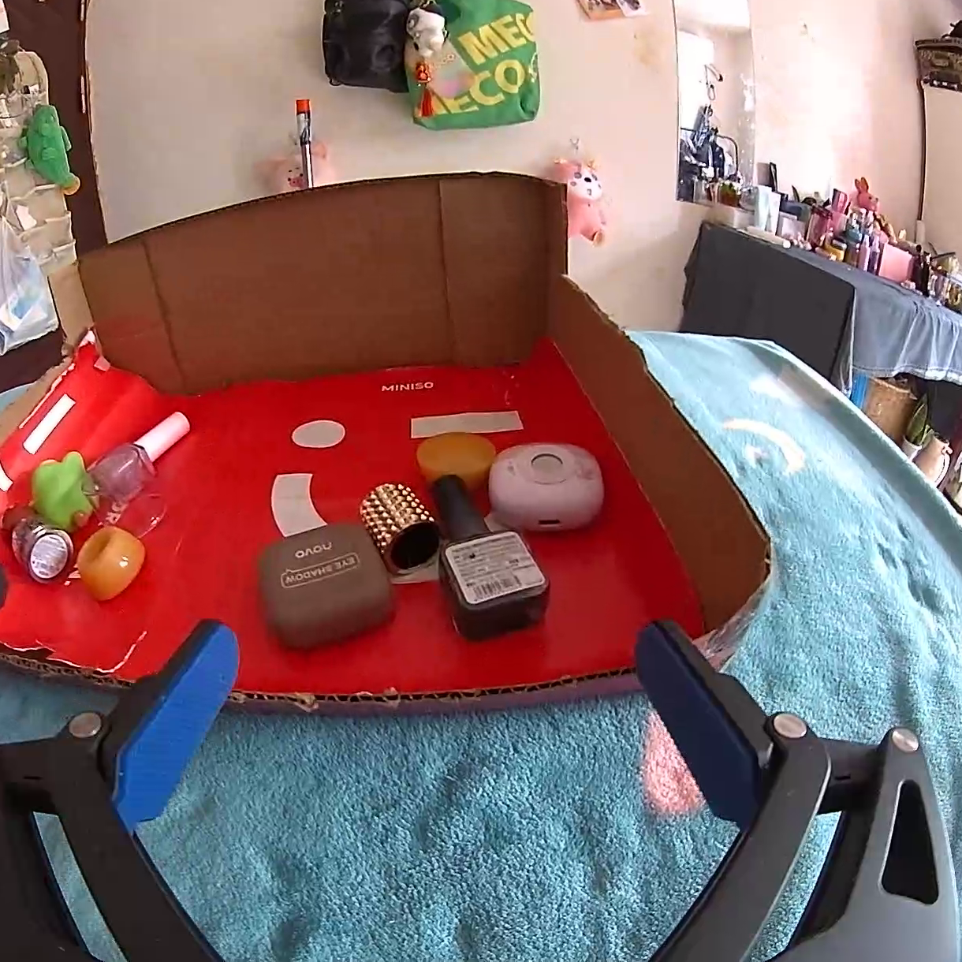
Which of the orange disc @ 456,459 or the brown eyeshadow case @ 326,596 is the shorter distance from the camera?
the brown eyeshadow case
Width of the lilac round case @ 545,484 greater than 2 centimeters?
yes
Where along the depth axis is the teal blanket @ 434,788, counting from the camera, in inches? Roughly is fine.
5 inches
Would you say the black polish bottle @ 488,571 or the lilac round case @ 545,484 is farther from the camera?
the lilac round case
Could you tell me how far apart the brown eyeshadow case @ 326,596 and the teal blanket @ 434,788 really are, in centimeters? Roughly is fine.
7 centimeters
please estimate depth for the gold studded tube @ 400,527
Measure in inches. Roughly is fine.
7 inches
